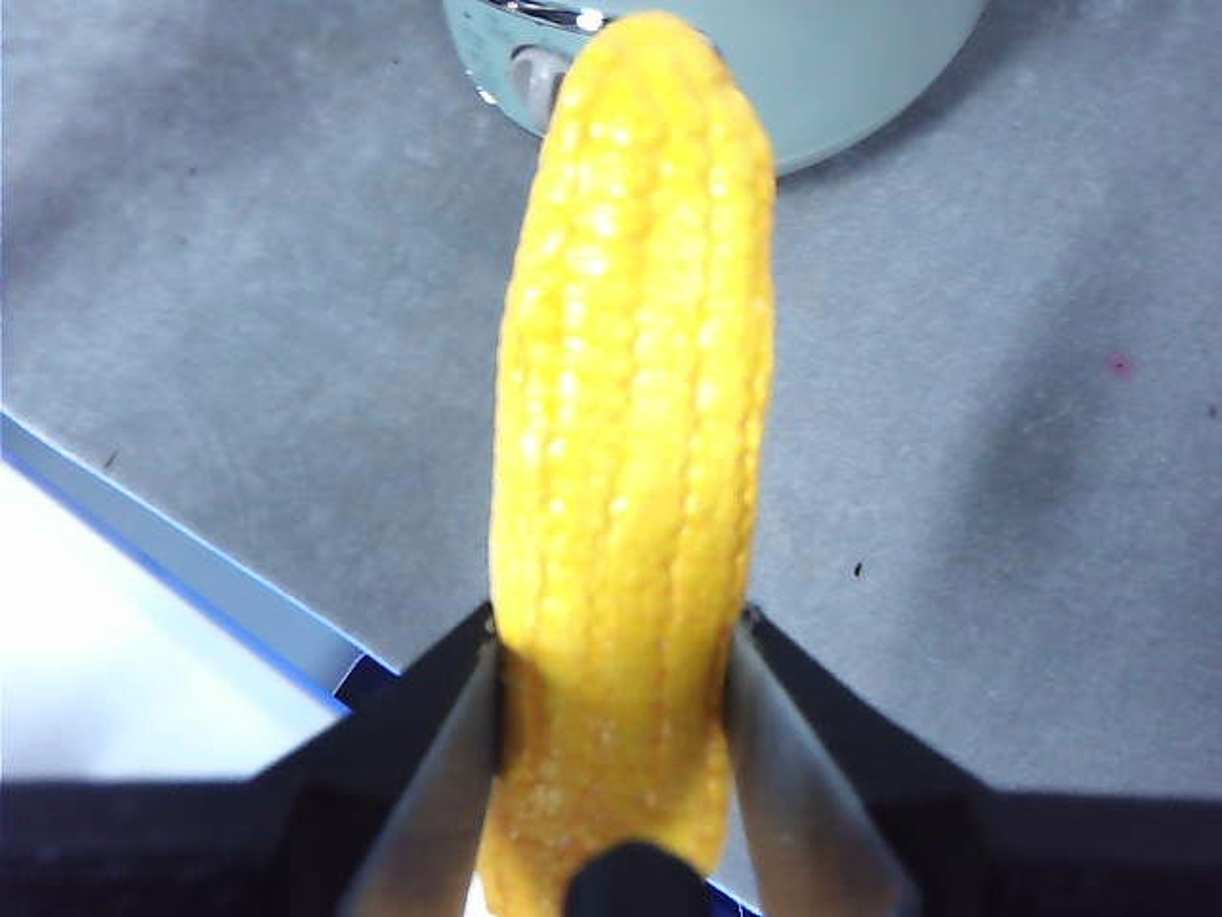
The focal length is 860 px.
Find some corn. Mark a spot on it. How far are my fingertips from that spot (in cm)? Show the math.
Where the fingertips would meet: pixel (625, 622), depth ≈ 13.4 cm
Corn: pixel (634, 371), depth ≈ 11.0 cm
Ahead = object depth - fingertip depth = 11.0 - 13.4 = -2.4 cm
Right of the fingertips ≈ 0.1 cm
Down from the fingertips ≈ -3.7 cm
Straight-line distance = √(ahead² + right² + down²) = √((-2.4)² + 0.1² + (-3.7)²) = 4.4 cm
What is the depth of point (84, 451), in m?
0.41
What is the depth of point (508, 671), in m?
0.12
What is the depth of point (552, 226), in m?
0.11
